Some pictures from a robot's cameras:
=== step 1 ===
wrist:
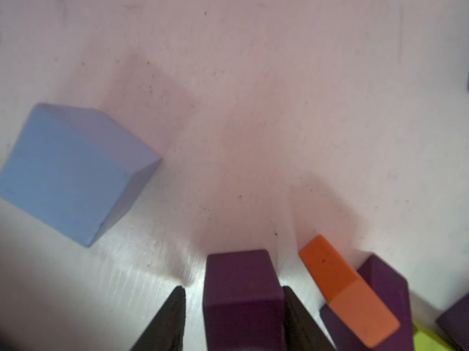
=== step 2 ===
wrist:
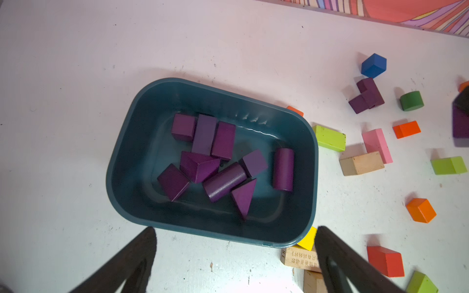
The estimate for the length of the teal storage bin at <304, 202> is twenty-four centimetres.
